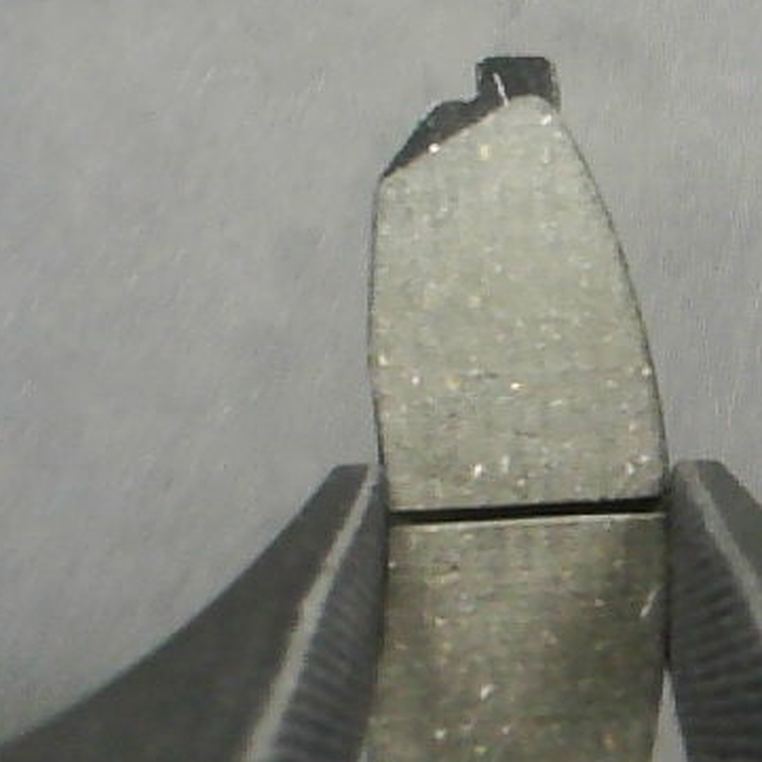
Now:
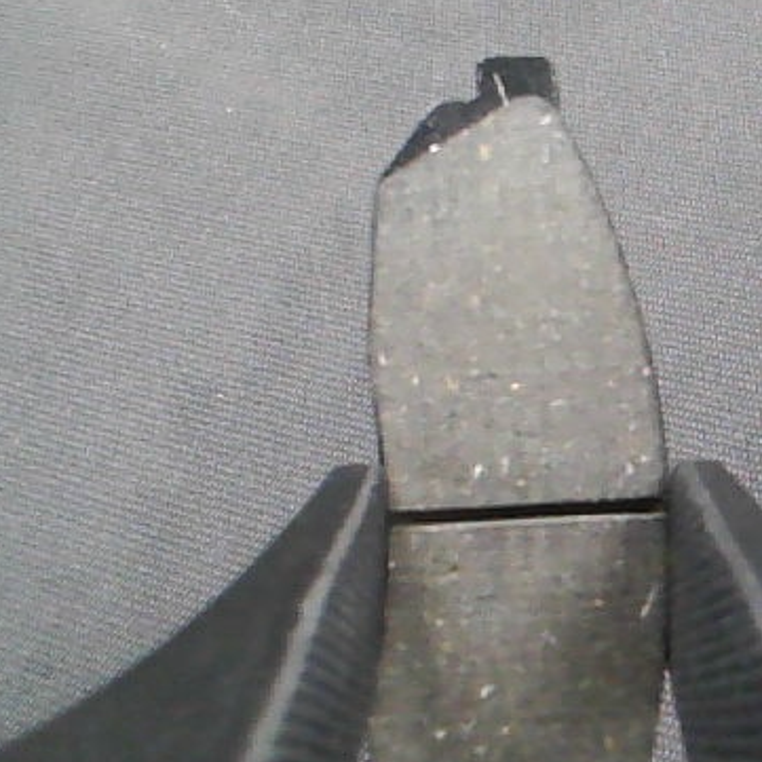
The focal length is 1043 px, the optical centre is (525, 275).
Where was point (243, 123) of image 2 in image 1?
[334, 1]
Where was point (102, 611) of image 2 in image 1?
[221, 425]
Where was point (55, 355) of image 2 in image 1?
[166, 207]
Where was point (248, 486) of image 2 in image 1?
[352, 318]
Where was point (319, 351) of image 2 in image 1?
hidden
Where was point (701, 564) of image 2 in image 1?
on the gripper
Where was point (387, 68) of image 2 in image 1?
out of view
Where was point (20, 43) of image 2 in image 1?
out of view
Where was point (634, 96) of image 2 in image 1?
out of view
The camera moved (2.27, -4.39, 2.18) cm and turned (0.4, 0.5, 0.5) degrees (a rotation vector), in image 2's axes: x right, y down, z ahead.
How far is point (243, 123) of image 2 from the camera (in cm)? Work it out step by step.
In image 1: (334, 1)
Lens distortion: small
With the camera's turn undone = (334, 1) rotated by (-0.4, -0.5, -0.5) degrees = (323, 10)
Shift in y = 10 − 123 = -113 px
Pixels from centre = 10 − 275 = -265 px
Depth = (focal length × move down − pixels from centre × move ahead) / shift = (1043 × (-4.39) − (-265) × 2.18) / (-113) = (-4578.77 − (-577.7)) / (-113) = -4001.07 / (-113) = 35.4 cm
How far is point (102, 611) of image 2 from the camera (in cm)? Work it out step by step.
In image 1: (221, 425)
Lens distortion: small
With the camera's turn undone = (221, 425) rotated by (-0.4, -0.5, -0.5) degrees = (212, 436)
Shift in y = 436 − 611 = -175 px
Pixels from centre = 436 − 275 = 161 px
Depth = (focal length × move down − pixels from centre × move ahead) / shift = (1043 × (-4.39) − 161 × 2.18) / (-175) = (-4578.77 − 350.98) / (-175) = -4929.75 / (-175) = 28.2 cm
